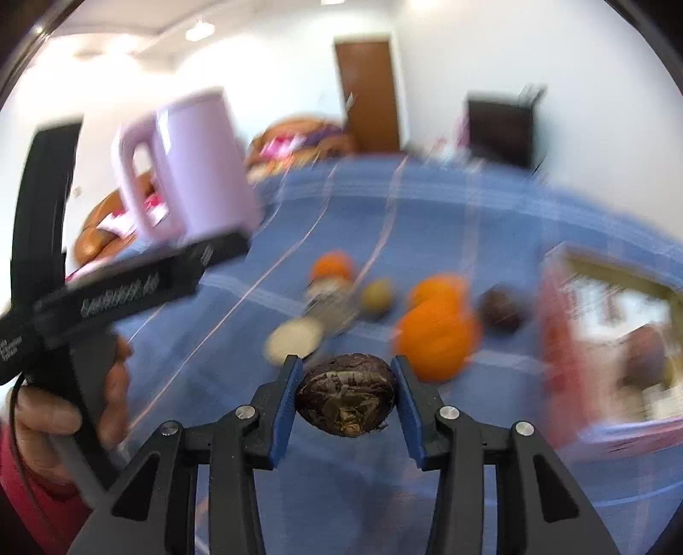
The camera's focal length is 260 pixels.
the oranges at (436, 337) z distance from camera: 13.0 centimetres
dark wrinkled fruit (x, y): (345, 395)
